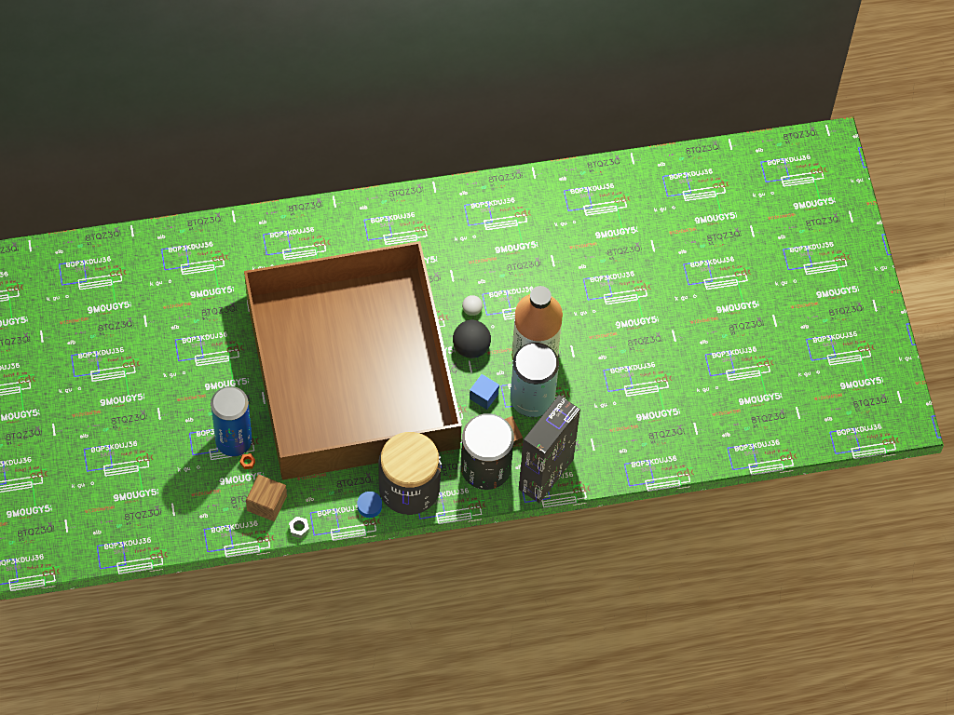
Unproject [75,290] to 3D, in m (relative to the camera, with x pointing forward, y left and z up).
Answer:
(4.380, 0.597, 0.099)

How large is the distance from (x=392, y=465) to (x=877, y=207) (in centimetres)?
88.5

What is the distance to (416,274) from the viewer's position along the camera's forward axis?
14.448ft

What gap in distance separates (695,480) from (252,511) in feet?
2.11

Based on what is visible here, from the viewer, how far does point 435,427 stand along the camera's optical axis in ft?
13.81

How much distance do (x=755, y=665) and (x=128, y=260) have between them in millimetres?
1370

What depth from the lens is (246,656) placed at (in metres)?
5.04

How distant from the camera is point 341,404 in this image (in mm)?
4306

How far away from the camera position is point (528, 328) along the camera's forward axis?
4215mm

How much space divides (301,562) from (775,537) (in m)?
0.83

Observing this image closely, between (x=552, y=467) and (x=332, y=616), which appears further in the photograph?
(x=332, y=616)

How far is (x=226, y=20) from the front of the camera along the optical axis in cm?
417.3

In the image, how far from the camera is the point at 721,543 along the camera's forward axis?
5152 millimetres

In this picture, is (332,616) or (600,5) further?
(332,616)

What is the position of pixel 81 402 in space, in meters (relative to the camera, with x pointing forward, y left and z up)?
(4.299, 0.578, -0.066)

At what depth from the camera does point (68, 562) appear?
13.741 feet
